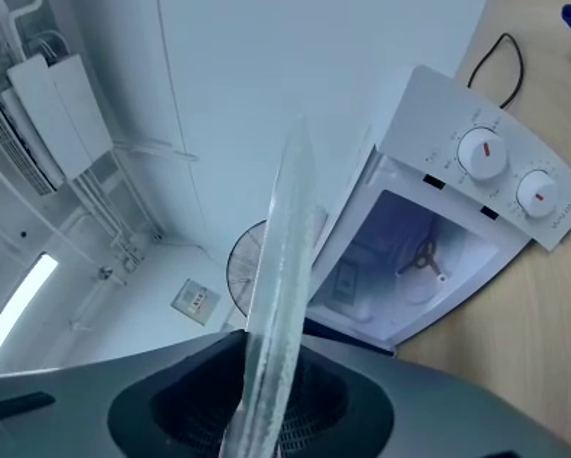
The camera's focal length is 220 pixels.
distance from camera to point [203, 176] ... 1.748 m
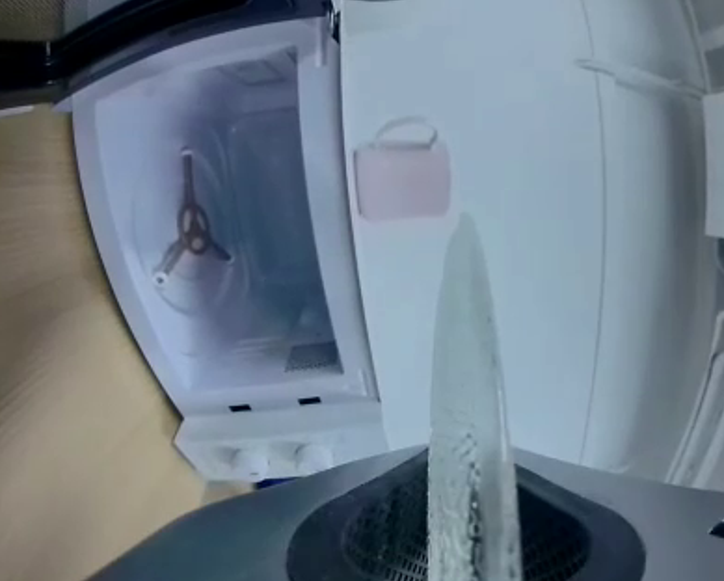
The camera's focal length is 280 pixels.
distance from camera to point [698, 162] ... 0.905 m
